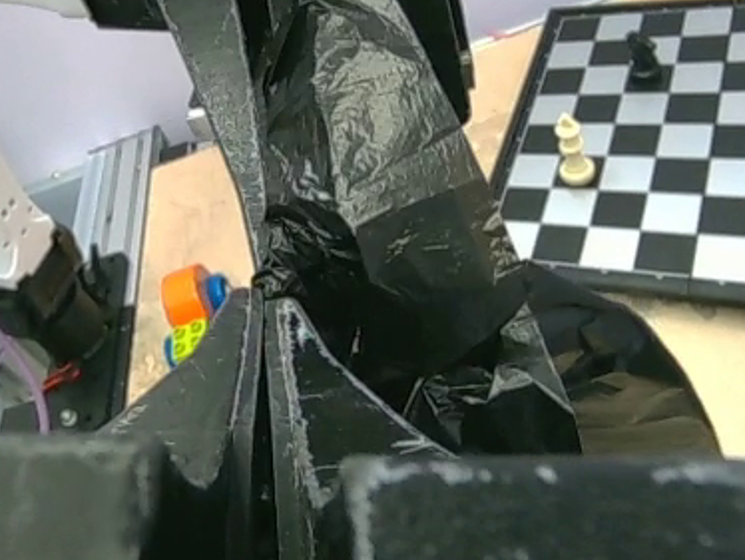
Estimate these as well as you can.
the trash bag @ (383,228) offset from the jaw tips along pointing direction (m): 0.010
the trash bag @ (383,228) left or right of hand: right
